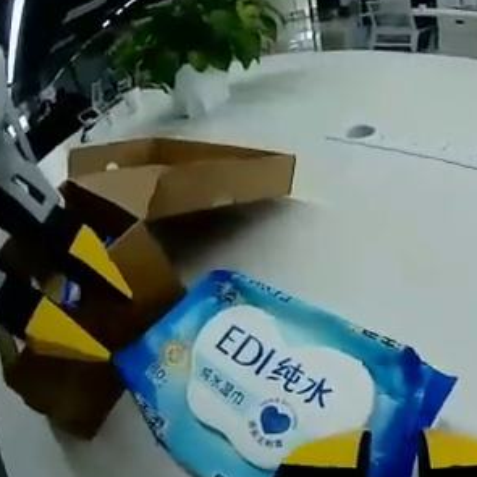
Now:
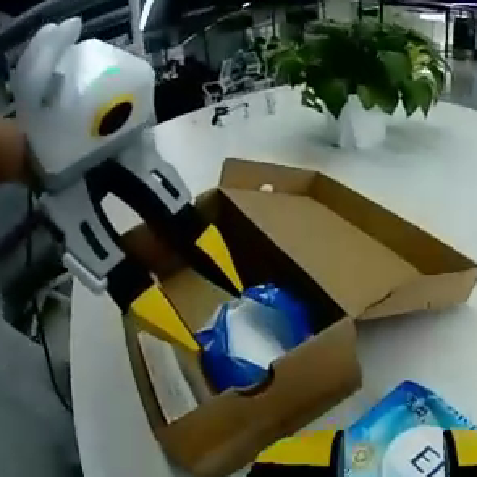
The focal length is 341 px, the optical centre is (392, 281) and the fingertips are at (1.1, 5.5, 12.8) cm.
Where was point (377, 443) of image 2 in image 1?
[187, 338]
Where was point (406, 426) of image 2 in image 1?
[214, 313]
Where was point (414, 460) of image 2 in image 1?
[220, 343]
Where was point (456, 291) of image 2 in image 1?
[267, 183]
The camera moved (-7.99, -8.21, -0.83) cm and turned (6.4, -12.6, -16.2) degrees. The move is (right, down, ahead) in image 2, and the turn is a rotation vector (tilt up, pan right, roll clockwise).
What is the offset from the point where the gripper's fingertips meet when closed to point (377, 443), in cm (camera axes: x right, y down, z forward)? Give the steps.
Same point in image 1: (187, 338)
Lens distortion: too large to triangulate
Depth ≈ 20.5 cm
Right of the camera ≈ -1.0 cm
Down from the camera ≈ 10.6 cm
From the fingertips = (right, down, depth) − fingertips = (-1.0, 10.6, 20.5) − (1.1, 5.5, 12.8) = (-2.1, 5.1, 7.7) cm
Would the fingertips close on that exact spot? no
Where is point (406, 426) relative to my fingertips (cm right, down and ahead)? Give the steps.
Same point in image 1: (214, 313)
Lens distortion: too large to triangulate
Depth ≈ 21.7 cm
Right of the camera ≈ 1.0 cm
Down from the camera ≈ 9.8 cm
From the fingertips = (right, down, depth) − fingertips = (1.0, 9.8, 21.7) − (1.1, 5.5, 12.8) = (-0.1, 4.3, 8.9) cm
Would the fingertips close on that exact spot? no
